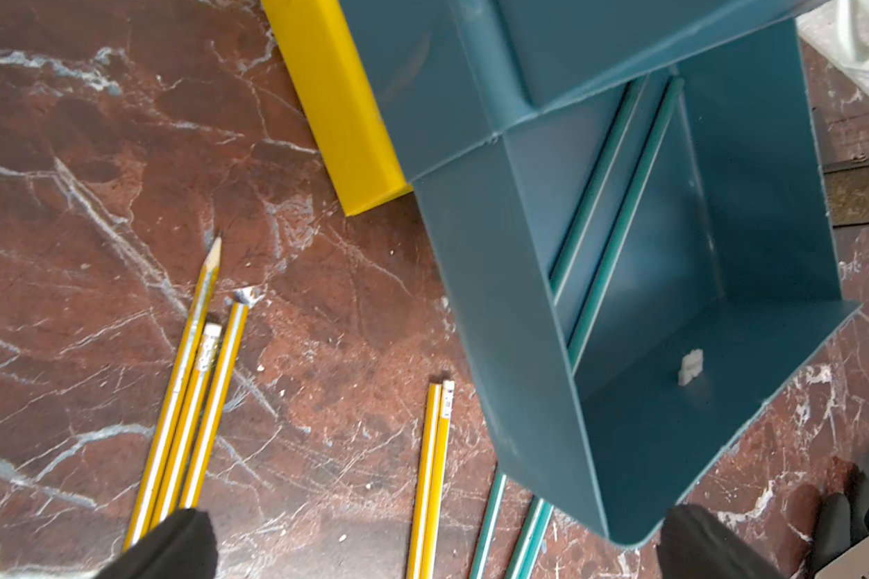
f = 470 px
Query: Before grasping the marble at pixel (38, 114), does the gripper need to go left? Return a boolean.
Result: true
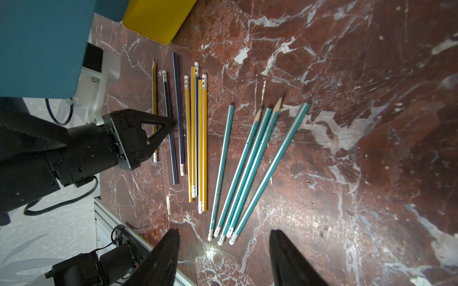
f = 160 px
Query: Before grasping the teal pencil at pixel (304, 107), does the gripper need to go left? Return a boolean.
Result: false
